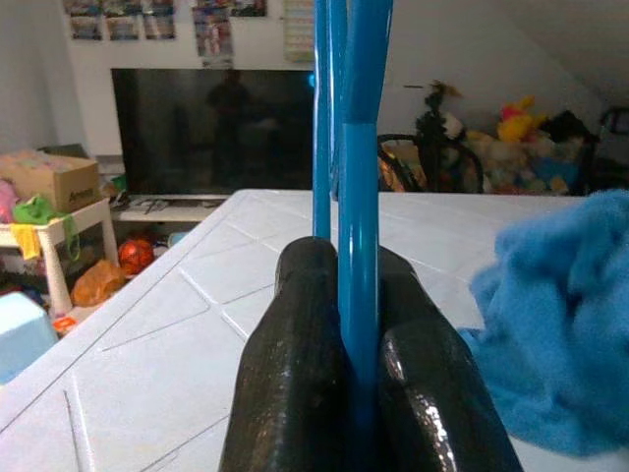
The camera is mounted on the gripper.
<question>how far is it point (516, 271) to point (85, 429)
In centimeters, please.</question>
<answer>~26.6 centimeters</answer>
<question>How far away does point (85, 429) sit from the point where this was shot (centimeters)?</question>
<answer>~22.0 centimeters</answer>
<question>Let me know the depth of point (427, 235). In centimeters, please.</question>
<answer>~54.4 centimeters</answer>
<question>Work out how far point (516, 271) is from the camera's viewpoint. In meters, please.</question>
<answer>~0.249 meters</answer>
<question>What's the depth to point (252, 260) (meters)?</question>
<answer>~0.457 meters</answer>
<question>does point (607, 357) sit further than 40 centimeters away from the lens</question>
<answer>nope</answer>
